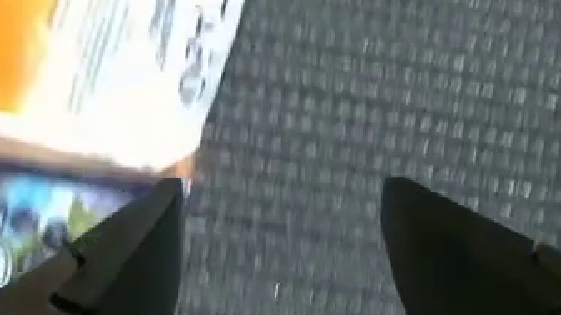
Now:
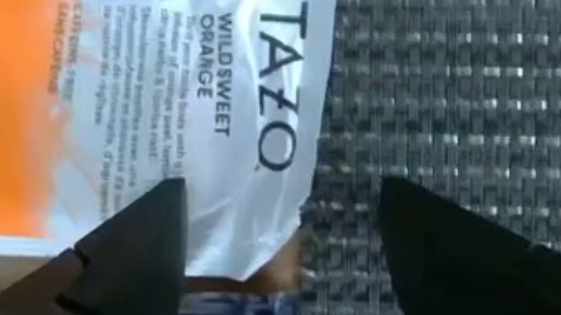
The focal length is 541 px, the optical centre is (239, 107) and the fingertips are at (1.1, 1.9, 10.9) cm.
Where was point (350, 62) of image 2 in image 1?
[251, 43]
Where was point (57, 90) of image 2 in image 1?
[52, 25]
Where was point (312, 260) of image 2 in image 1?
[203, 168]
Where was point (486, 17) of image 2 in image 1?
[345, 29]
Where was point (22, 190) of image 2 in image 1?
[14, 86]
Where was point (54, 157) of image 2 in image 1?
[40, 68]
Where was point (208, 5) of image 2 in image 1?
out of view
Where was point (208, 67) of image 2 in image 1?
[156, 27]
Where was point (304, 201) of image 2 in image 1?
[202, 126]
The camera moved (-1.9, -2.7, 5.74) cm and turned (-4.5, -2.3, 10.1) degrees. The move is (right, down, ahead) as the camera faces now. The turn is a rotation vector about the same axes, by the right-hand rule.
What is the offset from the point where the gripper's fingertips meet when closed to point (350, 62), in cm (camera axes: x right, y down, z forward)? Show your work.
Match in image 1: (251, 43)
Lens distortion: small
Corrected for the turn = (251, 43) rotated by (4.5, 2.3, -10.1) degrees = (258, -4)
Disparity in x = 258 − 350 = -92 px
Pixels from centre = 258 − 239 = 19 px
Depth = (focal length × move right − pixels from centre × move ahead) / disparity = (541 × (-1.9) − 19 × 5.74) / (-92) = (-1027.9 − 109.06) / (-92) = -1136.96 / (-92) = 12.4 cm
Right of the camera = (x − centre x) × depth / focal length = (350 − 239) × 12.4 / 541 = 2.5 cm
Down from the camera = (y − centre y) × depth / focal length = (62 − 107) × 12.4 / 541 = -1.0 cm
From the fingertips = (right, down, depth) − fingertips = (2.5, -1.0, 12.4) − (1.1, 1.9, 10.9) = (1.4, -2.9, 1.5) cm
Between the fingers? no
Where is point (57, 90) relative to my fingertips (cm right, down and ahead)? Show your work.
Match in image 1: (52, 25)
Lens distortion: small
Corrected for the turn = (52, 25) rotated by (4.5, 2.3, -10.1) degrees = (59, 15)
Disparity in y = 15 − 90 = -75 px
Pixels from centre = 15 − 107 = -92 px
Depth = (focal length × move down − pixels from centre × move ahead) / disparity = (541 × (-2.7) − (-92) × 5.74) / (-75) = (-1460.7 − (-528.08)) / (-75) = -932.62 / (-75) = 12.4 cm
Right of the camera = (x − centre x) × depth / focal length = (57 − 239) × 12.4 / 541 = -4.2 cm
Down from the camera = (y − centre y) × depth / focal length = (90 − 107) × 12.4 / 541 = -0.4 cm
From the fingertips = (right, down, depth) − fingertips = (-4.2, -0.4, 12.4) − (1.1, 1.9, 10.9) = (-5.3, -2.3, 1.5) cm
Between the fingers? no
